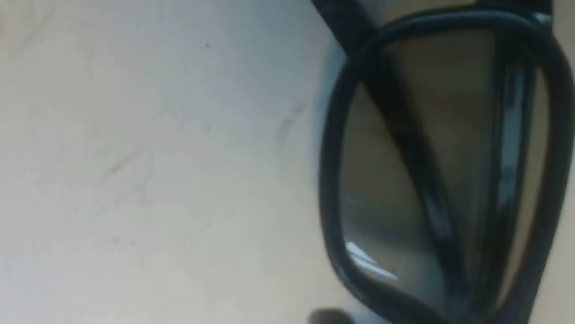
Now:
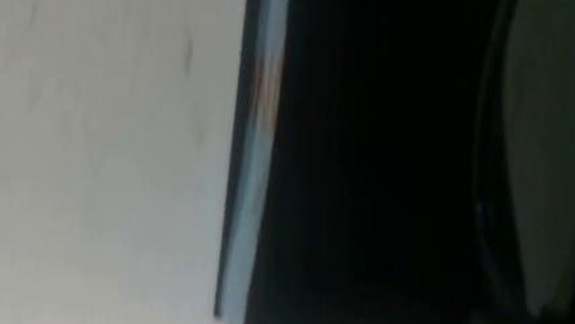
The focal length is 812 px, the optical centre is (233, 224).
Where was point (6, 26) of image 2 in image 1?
out of view
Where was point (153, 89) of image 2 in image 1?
out of view
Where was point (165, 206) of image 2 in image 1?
out of view
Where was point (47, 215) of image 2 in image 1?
out of view
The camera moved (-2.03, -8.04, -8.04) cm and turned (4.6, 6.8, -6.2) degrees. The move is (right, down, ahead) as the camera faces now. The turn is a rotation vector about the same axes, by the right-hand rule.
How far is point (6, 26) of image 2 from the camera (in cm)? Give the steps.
In image 1: out of view, so can't triangulate
Estimated depth ≈ 21.8 cm
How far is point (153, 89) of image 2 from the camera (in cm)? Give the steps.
In image 1: out of view, so can't triangulate
Estimated depth ≈ 22.7 cm
